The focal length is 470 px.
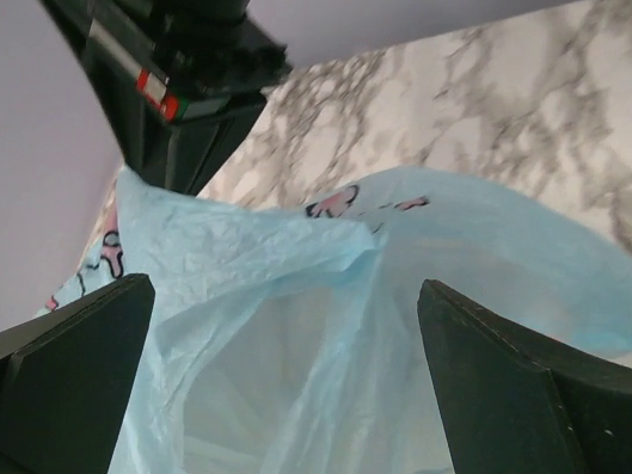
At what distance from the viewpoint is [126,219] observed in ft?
0.663

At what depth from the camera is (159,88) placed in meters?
0.157

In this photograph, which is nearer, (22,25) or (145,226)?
(145,226)

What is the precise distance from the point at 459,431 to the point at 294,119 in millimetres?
508

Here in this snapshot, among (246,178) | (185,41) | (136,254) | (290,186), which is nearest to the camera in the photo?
(185,41)

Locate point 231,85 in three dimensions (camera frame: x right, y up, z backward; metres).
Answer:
(-0.032, 0.057, -0.173)

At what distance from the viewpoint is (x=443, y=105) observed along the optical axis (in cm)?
47.9

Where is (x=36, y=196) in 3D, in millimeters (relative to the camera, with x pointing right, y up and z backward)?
(-390, 57, -634)

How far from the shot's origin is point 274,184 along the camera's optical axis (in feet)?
1.797

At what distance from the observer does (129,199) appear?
20.4cm

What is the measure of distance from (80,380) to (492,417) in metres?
0.087

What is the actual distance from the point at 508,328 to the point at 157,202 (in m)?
0.152

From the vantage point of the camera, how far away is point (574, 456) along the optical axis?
65 mm

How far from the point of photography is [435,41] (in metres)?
0.520

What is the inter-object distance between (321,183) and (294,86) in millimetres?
168

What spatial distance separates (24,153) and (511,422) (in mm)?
704

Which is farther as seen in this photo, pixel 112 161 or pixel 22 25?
pixel 112 161

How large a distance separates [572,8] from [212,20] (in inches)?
16.68

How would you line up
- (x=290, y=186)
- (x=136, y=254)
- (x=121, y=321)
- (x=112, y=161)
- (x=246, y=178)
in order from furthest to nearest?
1. (x=112, y=161)
2. (x=246, y=178)
3. (x=290, y=186)
4. (x=136, y=254)
5. (x=121, y=321)

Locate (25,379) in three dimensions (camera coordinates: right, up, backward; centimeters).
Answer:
(-5.2, -2.5, -8.1)

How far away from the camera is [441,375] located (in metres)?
0.123

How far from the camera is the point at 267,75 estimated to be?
19.5 cm

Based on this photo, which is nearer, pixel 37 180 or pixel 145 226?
pixel 145 226
